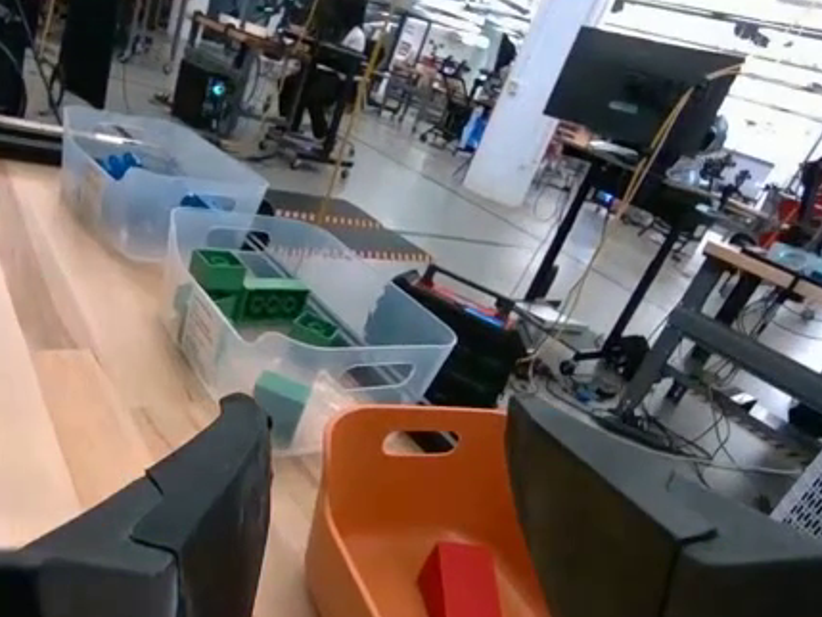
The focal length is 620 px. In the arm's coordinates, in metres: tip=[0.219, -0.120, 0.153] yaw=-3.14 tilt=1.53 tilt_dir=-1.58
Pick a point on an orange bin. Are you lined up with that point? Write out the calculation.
Orange bin: pixel (372, 508)
Spot straight below the gripper: below the picture
Offset right in the picture ≈ 0.063 m
Offset up in the picture ≈ 0.162 m
Picture right, in the arm's axes = (cos(yaw), sin(yaw)) = (cos(-3.14), sin(-3.14)) = (-1.000, -0.002)
Picture up, in the arm's axes = (-sin(yaw), cos(yaw)) = (0.002, -1.000)
Move = offset right * picture right + offset up * picture up = 0.063 * (-1.000, -0.002) + 0.162 * (0.002, -1.000) = (-0.063, -0.162) m
Target = tip + move = (0.219, -0.120) + (-0.063, -0.162) = (0.156, -0.282) m
Length of the move = sqrt((-0.063)^2 + (-0.162)^2) = 0.174 m
Lined up (within 0.02 m)? 0.174 >= 0.02, so no
